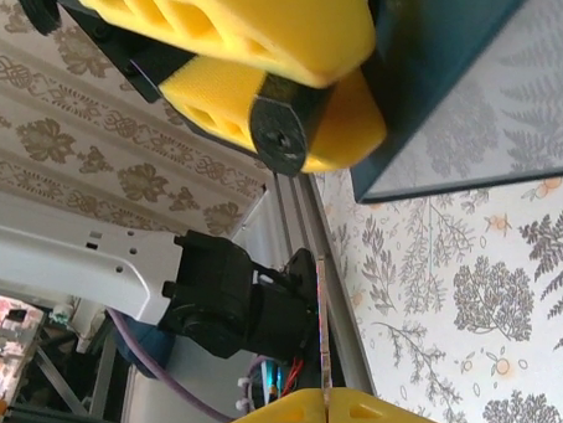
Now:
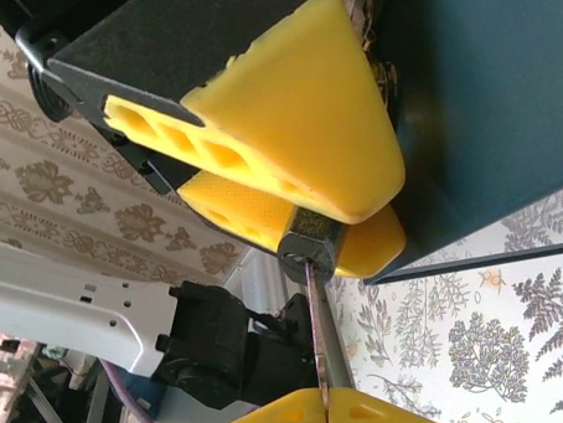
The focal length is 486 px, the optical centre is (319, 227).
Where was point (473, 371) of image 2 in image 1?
[477, 313]
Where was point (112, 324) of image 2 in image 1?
[118, 270]
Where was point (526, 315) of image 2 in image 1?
[532, 256]
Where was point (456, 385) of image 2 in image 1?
[461, 327]
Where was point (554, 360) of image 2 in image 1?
[559, 298]
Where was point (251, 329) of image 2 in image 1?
[255, 281]
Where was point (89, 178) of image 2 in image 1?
[91, 136]
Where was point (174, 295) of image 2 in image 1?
[179, 244]
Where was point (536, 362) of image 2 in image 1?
[541, 301]
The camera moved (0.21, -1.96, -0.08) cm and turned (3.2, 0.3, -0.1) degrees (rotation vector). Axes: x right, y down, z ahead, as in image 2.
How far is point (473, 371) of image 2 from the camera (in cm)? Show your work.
Match in image 1: (477, 313)
Lens distortion: small
With the camera's turn undone = (477, 313) rotated by (-3.2, -0.3, 0.1) degrees = (476, 341)
Parallax in y = 341 - 371 = -30 px
Pixels from centre = 341 - 227 = 114 px
Depth = (focal length * move down - pixels from centre * move ahead) / parallax = (486 * (-1.96) - 114 * (-0.08)) / (-30) = (-952.56 - (-9.12)) / (-30) = -943.44 / (-30) = 31.4 cm
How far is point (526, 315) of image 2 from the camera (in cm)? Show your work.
Match in image 1: (532, 256)
Lens distortion: small
With the camera's turn undone = (532, 256) rotated by (-3.2, -0.3, 0.1) degrees = (530, 284)
Parallax in y = 284 - 315 = -31 px
Pixels from centre = 284 - 227 = 57 px
Depth = (focal length * move down - pixels from centre * move ahead) / parallax = (486 * (-1.96) - 57 * (-0.08)) / (-31) = (-952.56 - (-4.56)) / (-31) = -948 / (-31) = 30.6 cm
